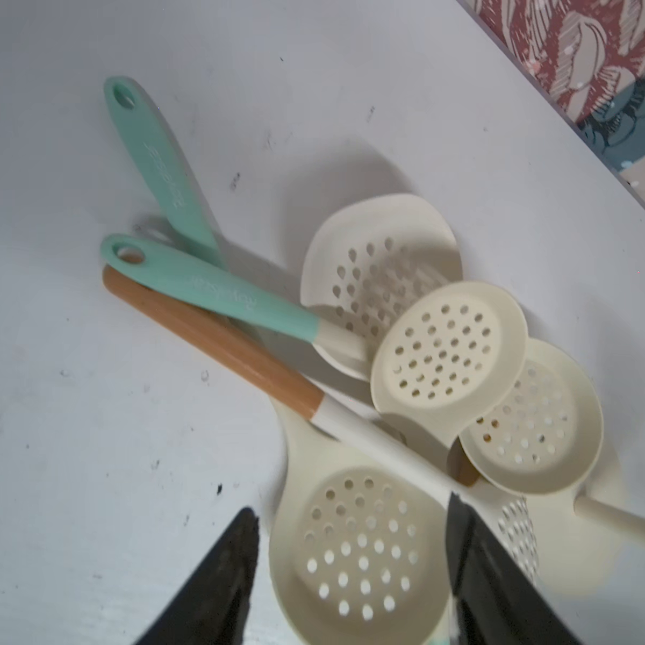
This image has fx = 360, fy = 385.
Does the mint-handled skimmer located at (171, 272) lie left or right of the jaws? Left.
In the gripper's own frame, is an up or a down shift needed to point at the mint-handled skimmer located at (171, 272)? Up.
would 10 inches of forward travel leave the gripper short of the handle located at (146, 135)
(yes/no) No.
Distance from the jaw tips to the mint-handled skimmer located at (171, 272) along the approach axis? 10.4 centimeters.
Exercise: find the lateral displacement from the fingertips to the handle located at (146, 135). Left by 11.2 centimeters.
